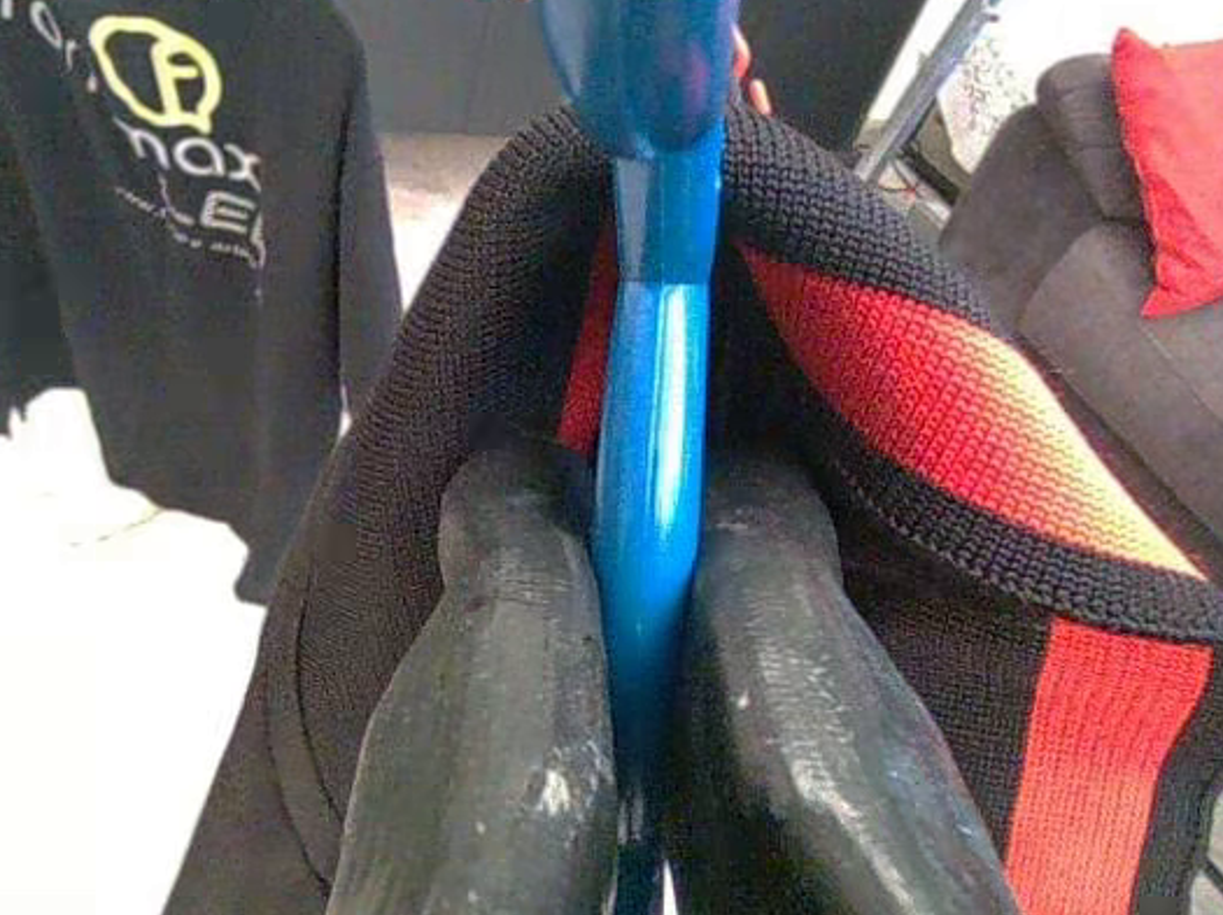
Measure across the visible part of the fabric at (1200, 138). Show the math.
True size: about 28.6 cm
Edge pixels: (1200, 45), (1200, 303)
Size in the image = 303 - 45 = 258 px
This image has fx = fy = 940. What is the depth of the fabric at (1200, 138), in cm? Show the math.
Depth = focal length * true size / size in the image = 940 * 28.6 / 258 = 104.2 cm
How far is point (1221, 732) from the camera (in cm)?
8.9
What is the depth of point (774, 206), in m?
0.085
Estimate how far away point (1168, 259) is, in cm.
103.6
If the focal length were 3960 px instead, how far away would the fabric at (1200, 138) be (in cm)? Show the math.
Depth = focal length * true size / size in the image = 3960 * 28.6 / 258 = 439.0 cm
